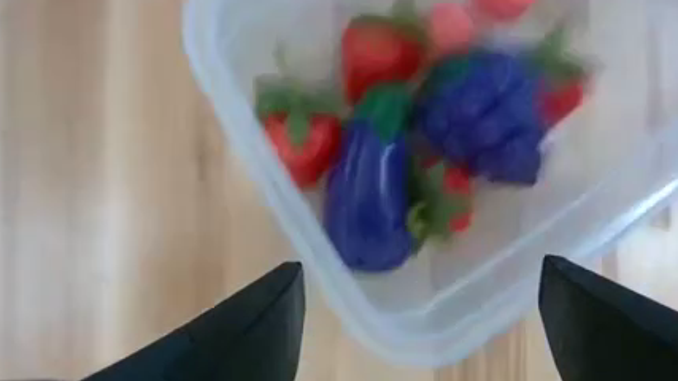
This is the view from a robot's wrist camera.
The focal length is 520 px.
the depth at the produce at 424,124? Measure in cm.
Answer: About 20 cm from the camera.
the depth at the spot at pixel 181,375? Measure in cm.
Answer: About 6 cm from the camera.
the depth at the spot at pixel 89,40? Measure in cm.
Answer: About 20 cm from the camera.
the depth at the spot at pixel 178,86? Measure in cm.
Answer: About 21 cm from the camera.
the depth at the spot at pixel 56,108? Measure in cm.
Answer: About 20 cm from the camera.
